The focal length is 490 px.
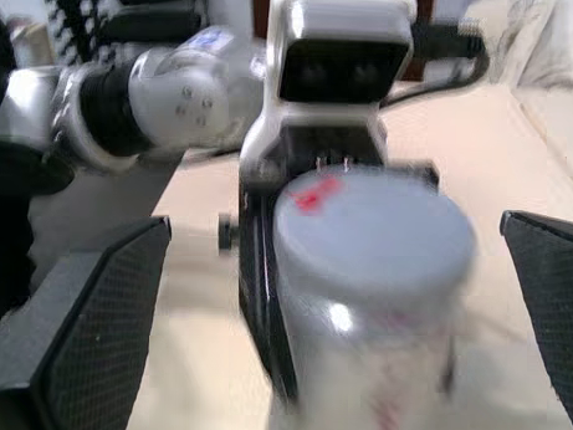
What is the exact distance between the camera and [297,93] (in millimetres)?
178

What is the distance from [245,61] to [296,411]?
0.188 meters

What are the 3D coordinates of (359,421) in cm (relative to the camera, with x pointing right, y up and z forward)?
(1.7, -4.9, 11.8)

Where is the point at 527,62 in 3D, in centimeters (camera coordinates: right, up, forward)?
(58.1, 36.7, 114.5)

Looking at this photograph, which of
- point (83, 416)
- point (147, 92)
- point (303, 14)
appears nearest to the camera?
point (83, 416)

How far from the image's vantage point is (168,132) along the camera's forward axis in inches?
10.72

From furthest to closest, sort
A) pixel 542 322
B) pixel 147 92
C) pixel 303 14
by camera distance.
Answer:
pixel 147 92
pixel 303 14
pixel 542 322

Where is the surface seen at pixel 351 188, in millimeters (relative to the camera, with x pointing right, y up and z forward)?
(16, 7, 124)

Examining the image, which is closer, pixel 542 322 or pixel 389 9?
pixel 542 322

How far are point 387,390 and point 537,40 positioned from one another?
49.79 inches

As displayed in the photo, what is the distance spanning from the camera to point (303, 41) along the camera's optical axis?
0.489 feet

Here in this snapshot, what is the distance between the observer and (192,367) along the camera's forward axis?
0.989 ft

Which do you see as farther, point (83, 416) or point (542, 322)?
point (542, 322)

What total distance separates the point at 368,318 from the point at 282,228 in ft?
0.094

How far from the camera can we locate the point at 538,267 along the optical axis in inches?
3.55

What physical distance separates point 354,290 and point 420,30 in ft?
0.395

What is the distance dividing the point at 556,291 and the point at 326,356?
48 mm

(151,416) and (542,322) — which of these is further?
(151,416)

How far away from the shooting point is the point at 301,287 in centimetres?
10.7

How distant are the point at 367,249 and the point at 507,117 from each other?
22.26 inches

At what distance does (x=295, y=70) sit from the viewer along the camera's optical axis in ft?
0.538

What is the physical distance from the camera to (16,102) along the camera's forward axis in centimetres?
29.2

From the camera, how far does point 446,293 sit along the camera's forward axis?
0.333ft
